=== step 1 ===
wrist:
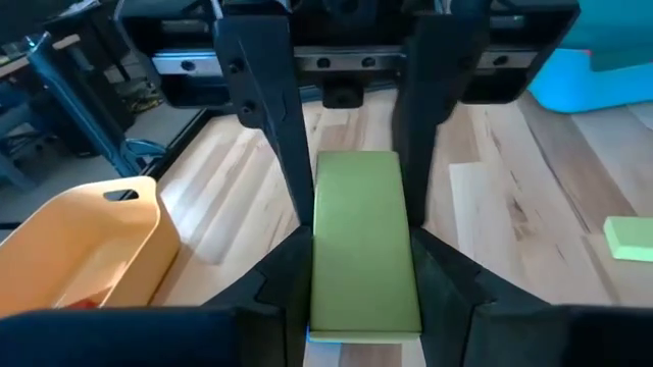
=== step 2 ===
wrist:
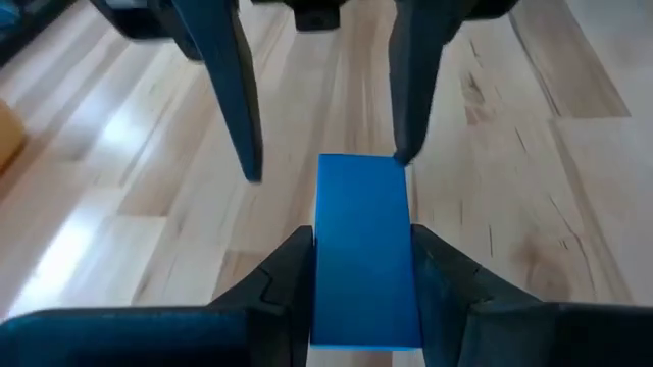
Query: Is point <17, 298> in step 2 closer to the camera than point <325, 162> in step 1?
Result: No.
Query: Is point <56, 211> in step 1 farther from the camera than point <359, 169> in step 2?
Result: Yes.
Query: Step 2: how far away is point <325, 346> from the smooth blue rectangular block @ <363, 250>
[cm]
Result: 3
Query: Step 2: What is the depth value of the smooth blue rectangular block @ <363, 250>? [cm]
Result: 9
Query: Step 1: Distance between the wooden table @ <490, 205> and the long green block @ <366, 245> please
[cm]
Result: 24
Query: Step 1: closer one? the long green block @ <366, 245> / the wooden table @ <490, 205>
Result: long green block
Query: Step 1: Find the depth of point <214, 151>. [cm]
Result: 52
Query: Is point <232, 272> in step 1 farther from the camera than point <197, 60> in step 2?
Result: Yes.
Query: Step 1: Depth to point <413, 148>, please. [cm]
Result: 11
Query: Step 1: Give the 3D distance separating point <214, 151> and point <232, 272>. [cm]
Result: 26
